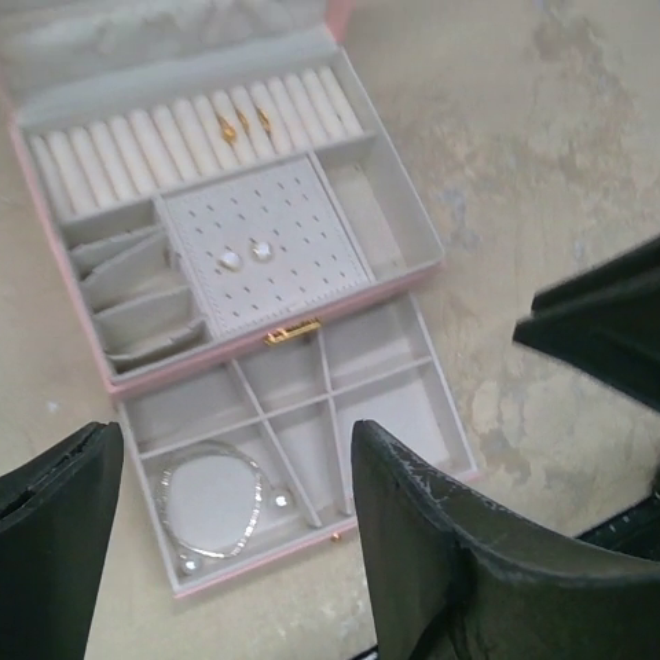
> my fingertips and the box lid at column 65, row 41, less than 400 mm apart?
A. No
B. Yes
B
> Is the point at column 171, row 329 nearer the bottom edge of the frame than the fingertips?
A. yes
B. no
B
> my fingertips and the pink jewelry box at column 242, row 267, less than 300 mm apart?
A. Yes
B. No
A
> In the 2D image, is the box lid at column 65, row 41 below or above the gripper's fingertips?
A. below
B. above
B
